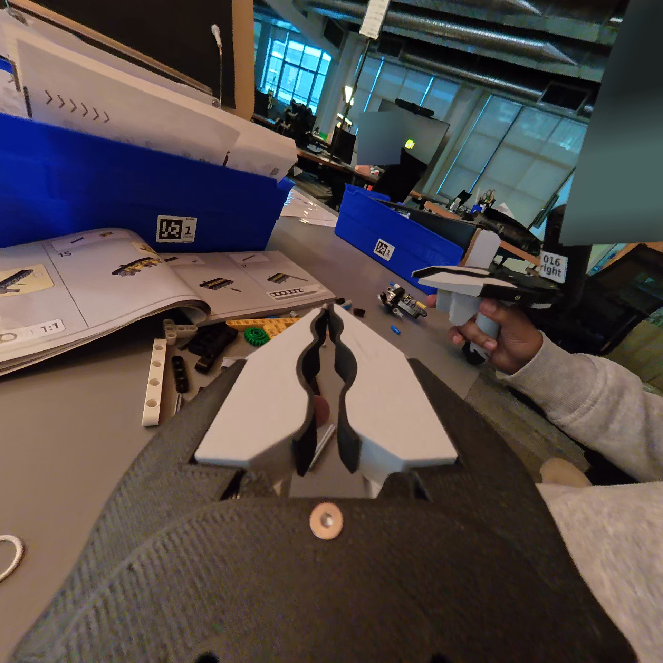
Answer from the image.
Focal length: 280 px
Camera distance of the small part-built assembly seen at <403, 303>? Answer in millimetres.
~418 mm

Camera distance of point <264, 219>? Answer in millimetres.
~369 mm

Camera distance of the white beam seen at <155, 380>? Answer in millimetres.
~177 mm

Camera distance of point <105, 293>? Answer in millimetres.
~197 mm

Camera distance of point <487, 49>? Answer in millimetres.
~4025 mm

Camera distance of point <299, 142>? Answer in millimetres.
~2377 mm

